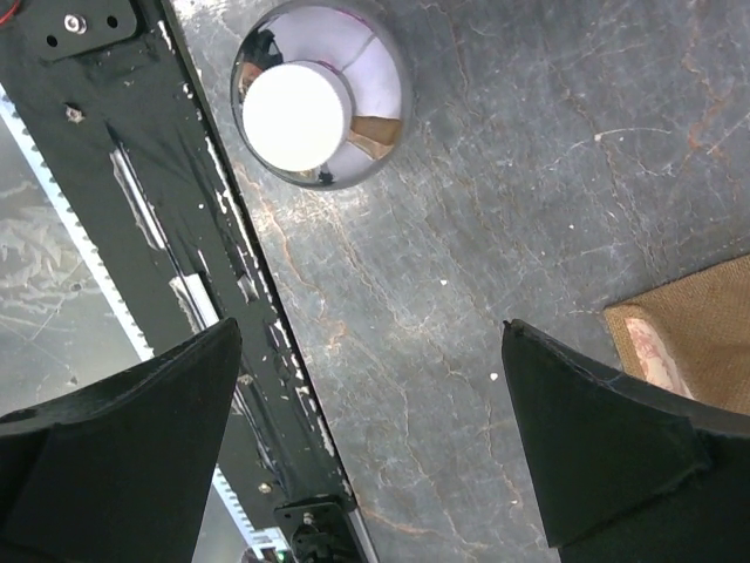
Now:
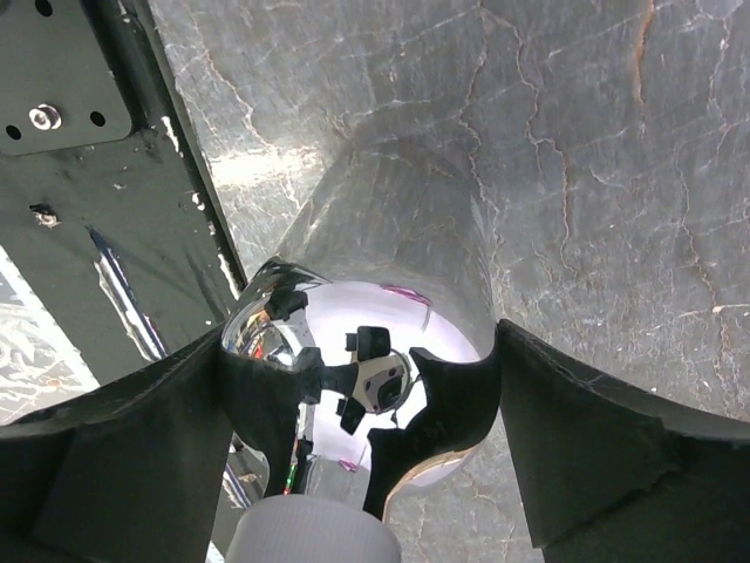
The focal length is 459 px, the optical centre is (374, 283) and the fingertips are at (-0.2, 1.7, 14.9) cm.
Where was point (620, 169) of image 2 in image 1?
[491, 21]
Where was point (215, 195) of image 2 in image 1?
[198, 84]
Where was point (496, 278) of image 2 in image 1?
[420, 130]
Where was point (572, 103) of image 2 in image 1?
out of view
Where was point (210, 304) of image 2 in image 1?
[201, 187]
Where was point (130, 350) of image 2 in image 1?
[139, 240]
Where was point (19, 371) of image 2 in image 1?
[47, 278]
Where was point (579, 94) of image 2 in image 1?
out of view
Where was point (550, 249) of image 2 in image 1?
[455, 98]
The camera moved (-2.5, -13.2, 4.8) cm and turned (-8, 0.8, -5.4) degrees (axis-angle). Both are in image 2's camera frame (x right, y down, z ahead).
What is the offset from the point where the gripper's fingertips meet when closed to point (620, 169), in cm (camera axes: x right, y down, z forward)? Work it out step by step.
In image 1: (491, 21)
Lens distortion: small
Without the rotation = (491, 21) rotated by (8, -0.8, 5.4) degrees = (525, -57)
Parallax in y = -57 - 169 = -226 px
Pixels from centre = -57 - 283 = -340 px
Depth = (focal length * move down - pixels from centre * move ahead) / parallax = (459 * (-13.2) - (-340) * 4.8) / (-226) = (-6058.8 - (-1632)) / (-226) = -4426.8 / (-226) = 19.6 cm
Right of the camera = (x - centre x) * depth / focal length = (620 - 374) * 19.6 / 459 = 10.5 cm
Down from the camera = (y - centre y) * depth / focal length = (169 - 283) * 19.6 / 459 = -4.9 cm
From the fingertips = (right, down, depth) - fingertips = (10.5, -4.9, 19.6) - (-0.2, 1.7, 14.9) = (10.7, -6.6, 4.7) cm
Between the fingers? no
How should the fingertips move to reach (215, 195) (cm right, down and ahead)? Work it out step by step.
In image 1: (198, 84)
Lens distortion: small
Without the rotation = (198, 84) rotated by (8, -0.8, 5.4) degrees = (201, -17)
Parallax in y = -17 - 195 = -212 px
Pixels from centre = -17 - 283 = -300 px
Depth = (focal length * move down - pixels from centre * move ahead) / parallax = (459 * (-13.2) - (-300) * 4.8) / (-212) = (-6058.8 - (-1440)) / (-212) = -4618.8 / (-212) = 21.8 cm
Right of the camera = (x - centre x) * depth / focal length = (215 - 374) * 21.8 / 459 = -7.6 cm
Down from the camera = (y - centre y) * depth / focal length = (195 - 283) * 21.8 / 459 = -4.2 cm
From the fingertips = (right, down, depth) - fingertips = (-7.6, -4.2, 21.8) - (-0.2, 1.7, 14.9) = (-7.4, -5.9, 6.9) cm
Between the fingers? no
